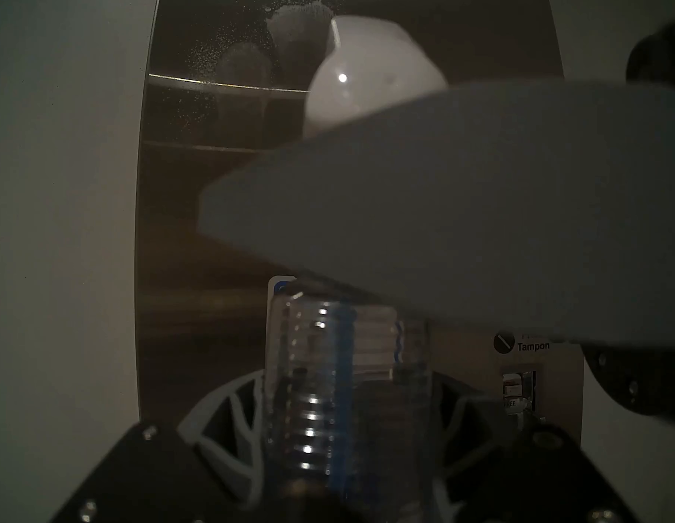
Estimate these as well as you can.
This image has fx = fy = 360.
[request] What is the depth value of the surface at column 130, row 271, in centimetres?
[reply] 20.8
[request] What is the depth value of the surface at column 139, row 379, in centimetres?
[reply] 20.4
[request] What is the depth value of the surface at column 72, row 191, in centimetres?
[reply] 20.5
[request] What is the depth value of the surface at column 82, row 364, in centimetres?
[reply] 20.0
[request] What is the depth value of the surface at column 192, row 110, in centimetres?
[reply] 21.7
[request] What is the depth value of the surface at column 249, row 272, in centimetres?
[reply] 21.6
